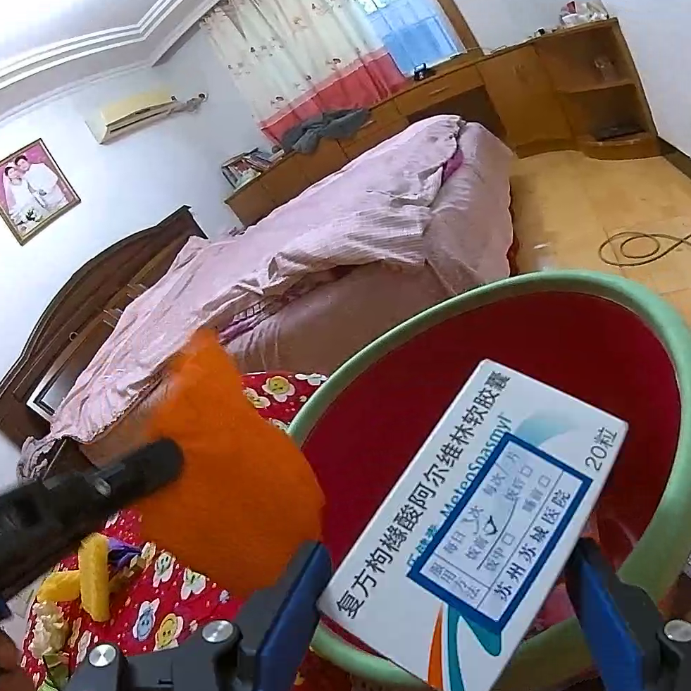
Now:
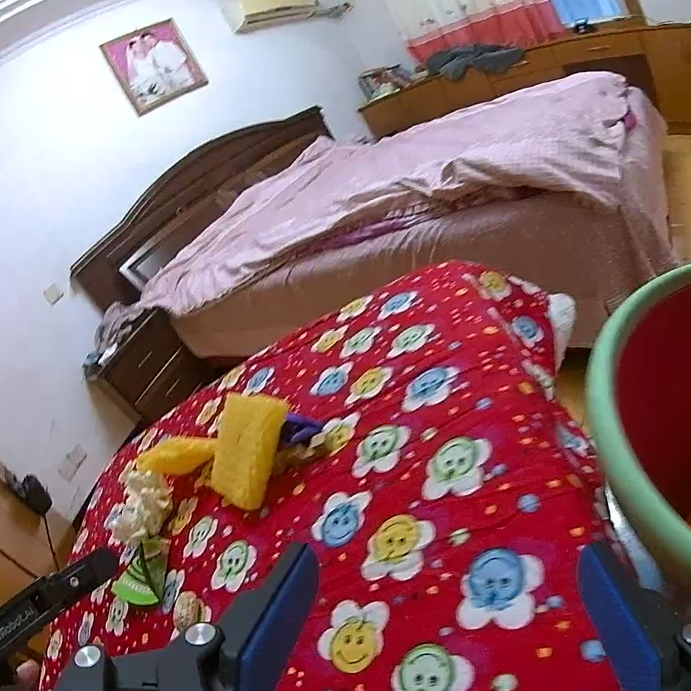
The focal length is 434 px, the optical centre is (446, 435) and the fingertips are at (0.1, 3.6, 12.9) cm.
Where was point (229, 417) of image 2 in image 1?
[82, 552]
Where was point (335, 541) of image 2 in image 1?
[142, 637]
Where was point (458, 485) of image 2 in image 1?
[195, 587]
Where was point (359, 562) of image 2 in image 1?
[151, 651]
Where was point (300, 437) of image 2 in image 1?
[124, 561]
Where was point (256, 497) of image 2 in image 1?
[100, 612]
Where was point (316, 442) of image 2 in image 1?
[133, 563]
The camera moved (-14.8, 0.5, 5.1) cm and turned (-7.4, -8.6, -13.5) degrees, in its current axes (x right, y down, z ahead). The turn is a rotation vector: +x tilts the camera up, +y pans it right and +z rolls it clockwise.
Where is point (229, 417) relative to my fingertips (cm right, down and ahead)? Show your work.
In image 1: (82, 552)
Lens distortion: too large to triangulate
Depth by eye ≈ 29.3 cm
Right of the camera ≈ -16.0 cm
Down from the camera ≈ -1.4 cm
From the fingertips = (right, down, depth) − fingertips = (-16.0, -1.4, 29.3) − (0.1, 3.6, 12.9) = (-16.1, -5.0, 16.4) cm
Between the fingers? no
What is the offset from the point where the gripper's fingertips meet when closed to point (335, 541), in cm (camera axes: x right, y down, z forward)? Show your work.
In image 1: (142, 637)
Lens distortion: too large to triangulate
Depth by eye ≈ 22.9 cm
Right of the camera ≈ -6.1 cm
Down from the camera ≈ 5.8 cm
From the fingertips = (right, down, depth) − fingertips = (-6.1, 5.8, 22.9) − (0.1, 3.6, 12.9) = (-6.2, 2.2, 10.0) cm
Between the fingers? no
